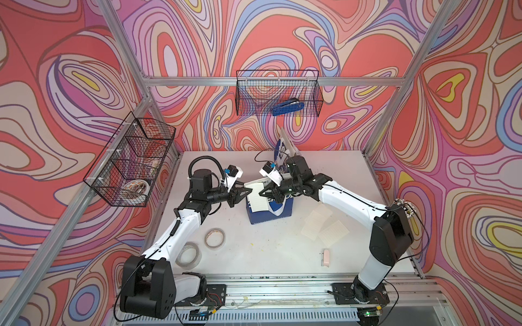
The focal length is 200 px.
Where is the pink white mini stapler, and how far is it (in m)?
(326, 252), 0.820 m
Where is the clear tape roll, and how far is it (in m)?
(190, 257), 0.833 m
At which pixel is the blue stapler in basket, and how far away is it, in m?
(291, 105), 0.908 m
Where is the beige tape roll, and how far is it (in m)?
(214, 238), 0.890 m
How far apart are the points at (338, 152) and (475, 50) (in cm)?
71.1
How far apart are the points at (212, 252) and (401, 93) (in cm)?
112.9
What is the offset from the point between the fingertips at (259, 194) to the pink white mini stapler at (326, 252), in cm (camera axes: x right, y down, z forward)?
27.6, 24.3, 2.8
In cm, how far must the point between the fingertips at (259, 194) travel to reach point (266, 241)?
24.0
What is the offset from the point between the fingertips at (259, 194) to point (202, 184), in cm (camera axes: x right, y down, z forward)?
-17.5, -5.2, -16.3
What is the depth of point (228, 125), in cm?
112.0
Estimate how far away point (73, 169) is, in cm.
59.2
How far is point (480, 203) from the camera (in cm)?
61.5
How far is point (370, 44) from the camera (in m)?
0.820
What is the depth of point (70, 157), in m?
0.577
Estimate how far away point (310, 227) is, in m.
0.925
